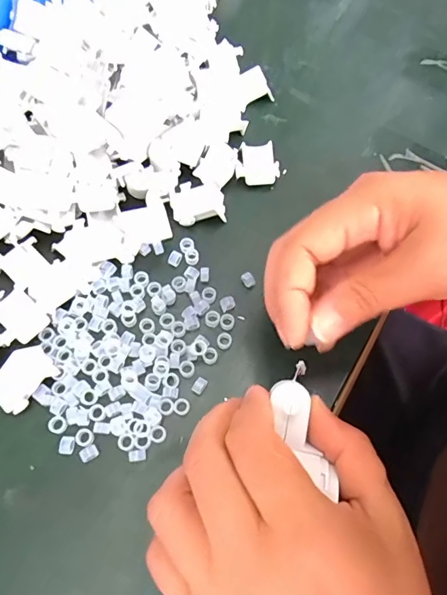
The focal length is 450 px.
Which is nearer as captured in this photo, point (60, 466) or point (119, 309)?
point (60, 466)

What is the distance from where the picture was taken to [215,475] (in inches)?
6.70

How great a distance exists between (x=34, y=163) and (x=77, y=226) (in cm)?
4.5

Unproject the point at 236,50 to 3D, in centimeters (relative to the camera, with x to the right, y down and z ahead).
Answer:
(1.0, -18.3, 33.4)

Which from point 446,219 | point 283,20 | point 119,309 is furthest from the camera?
point 283,20

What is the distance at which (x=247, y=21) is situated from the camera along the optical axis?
37.3 cm

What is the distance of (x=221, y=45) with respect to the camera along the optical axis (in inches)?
13.15

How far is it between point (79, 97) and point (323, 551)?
29.1cm

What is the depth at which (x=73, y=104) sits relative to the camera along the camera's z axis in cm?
29.6

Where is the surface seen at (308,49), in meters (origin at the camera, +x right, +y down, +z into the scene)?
(0.069, -0.198, 0.360)

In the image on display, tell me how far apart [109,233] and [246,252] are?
0.088 m

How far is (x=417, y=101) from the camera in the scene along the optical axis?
346 mm

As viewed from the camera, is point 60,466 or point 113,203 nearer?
point 60,466

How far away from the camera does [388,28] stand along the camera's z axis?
372mm

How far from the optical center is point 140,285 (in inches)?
10.94

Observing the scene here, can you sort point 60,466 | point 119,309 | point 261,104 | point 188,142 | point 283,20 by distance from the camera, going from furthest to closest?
point 283,20, point 261,104, point 188,142, point 119,309, point 60,466

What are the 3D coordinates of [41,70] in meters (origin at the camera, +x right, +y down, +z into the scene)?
(-0.115, -0.144, 0.291)

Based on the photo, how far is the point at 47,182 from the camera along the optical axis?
0.274 metres

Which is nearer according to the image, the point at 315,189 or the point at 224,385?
the point at 224,385

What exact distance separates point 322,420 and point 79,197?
0.192 meters

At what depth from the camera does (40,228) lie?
275 millimetres

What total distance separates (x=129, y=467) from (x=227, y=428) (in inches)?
3.33

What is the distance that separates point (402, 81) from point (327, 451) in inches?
11.94
